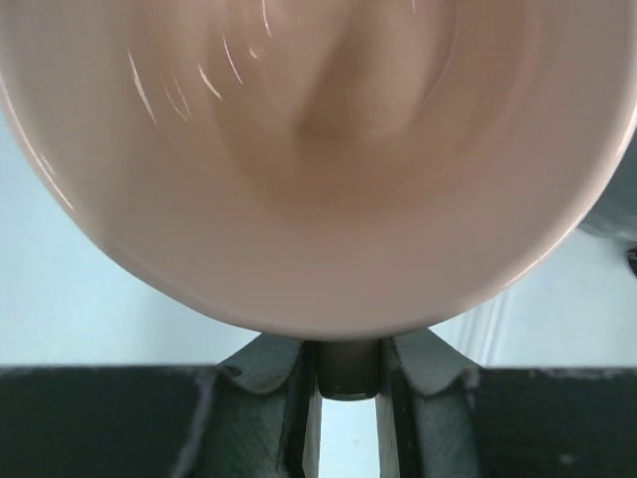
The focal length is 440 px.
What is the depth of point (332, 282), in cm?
8.9
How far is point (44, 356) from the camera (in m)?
0.300
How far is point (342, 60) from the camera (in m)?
0.130
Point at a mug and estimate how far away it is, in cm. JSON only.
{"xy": [334, 85], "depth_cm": 13.1}
